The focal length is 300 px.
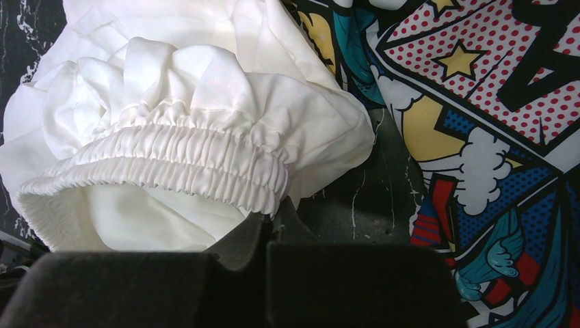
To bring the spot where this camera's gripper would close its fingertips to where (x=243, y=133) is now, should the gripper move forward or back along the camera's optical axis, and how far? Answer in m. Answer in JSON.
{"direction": "back", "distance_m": 0.031}

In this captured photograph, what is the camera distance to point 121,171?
0.113m

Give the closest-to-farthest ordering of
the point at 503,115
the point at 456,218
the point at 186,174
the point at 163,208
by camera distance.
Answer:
1. the point at 186,174
2. the point at 503,115
3. the point at 456,218
4. the point at 163,208

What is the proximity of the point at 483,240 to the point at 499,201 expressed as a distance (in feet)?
0.077

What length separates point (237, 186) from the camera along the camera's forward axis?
11.5cm

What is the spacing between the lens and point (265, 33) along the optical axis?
18.4cm

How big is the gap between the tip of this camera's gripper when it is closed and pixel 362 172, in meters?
0.091

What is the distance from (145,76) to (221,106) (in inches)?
1.52

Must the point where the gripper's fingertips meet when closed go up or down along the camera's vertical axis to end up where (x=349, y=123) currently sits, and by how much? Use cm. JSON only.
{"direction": "up", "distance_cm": 3.9}

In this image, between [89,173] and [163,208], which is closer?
[89,173]

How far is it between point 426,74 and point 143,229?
19.8cm

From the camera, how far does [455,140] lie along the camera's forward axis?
156mm

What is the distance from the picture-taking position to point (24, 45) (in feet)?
1.127

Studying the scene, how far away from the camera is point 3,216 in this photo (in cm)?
41.7

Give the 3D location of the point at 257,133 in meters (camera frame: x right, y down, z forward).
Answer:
(-0.014, -0.014, 0.121)

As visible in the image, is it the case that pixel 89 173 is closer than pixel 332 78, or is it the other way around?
pixel 89 173

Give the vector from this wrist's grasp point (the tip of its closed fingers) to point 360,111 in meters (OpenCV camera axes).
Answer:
(0.044, -0.047, 0.005)

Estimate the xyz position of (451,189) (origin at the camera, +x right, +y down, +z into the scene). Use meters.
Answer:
(0.088, 0.012, 0.161)

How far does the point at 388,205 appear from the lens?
21.2 cm

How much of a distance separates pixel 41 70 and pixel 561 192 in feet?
1.496

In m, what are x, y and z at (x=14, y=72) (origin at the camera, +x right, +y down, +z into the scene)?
(-0.338, -0.115, 0.359)

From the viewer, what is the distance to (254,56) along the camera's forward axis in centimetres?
18.9

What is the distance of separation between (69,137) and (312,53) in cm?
14.4

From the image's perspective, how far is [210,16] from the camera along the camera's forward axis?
0.744ft

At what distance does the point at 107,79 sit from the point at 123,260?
5.62 inches

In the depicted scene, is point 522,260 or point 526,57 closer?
point 526,57

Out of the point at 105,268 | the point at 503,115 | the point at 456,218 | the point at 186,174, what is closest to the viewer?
the point at 105,268
